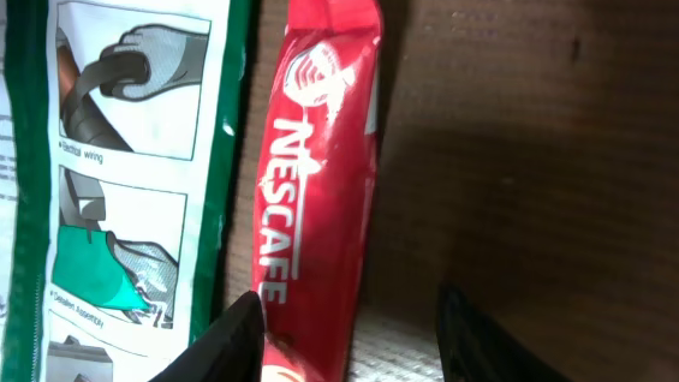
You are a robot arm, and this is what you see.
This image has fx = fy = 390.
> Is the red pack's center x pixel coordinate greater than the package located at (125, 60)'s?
yes
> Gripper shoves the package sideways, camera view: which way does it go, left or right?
left
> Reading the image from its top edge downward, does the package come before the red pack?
yes
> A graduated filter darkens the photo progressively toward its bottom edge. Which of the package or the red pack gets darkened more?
the red pack
